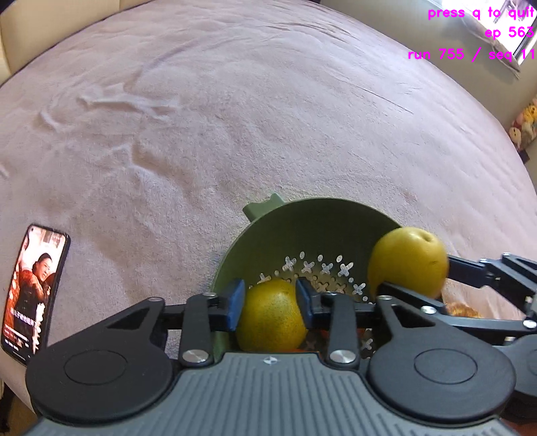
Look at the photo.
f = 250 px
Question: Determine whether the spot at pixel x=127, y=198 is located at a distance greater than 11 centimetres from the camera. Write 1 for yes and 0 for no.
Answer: 1

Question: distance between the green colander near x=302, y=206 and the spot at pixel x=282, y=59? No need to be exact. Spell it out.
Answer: Forty-four centimetres.

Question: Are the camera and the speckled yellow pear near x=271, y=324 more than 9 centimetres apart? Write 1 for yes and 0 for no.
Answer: 1

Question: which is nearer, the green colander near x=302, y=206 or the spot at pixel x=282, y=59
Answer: The green colander near x=302, y=206.

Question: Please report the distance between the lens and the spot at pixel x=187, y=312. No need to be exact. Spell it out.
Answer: Nine centimetres.

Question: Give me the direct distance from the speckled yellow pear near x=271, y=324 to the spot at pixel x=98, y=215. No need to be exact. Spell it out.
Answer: Twenty-one centimetres.

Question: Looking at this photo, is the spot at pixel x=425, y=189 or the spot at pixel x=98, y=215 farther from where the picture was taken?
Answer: The spot at pixel x=425, y=189.

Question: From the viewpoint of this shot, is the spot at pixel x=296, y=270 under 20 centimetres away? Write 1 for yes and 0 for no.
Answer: 0

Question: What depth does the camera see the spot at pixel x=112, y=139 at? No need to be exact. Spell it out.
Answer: Twenty-seven centimetres.

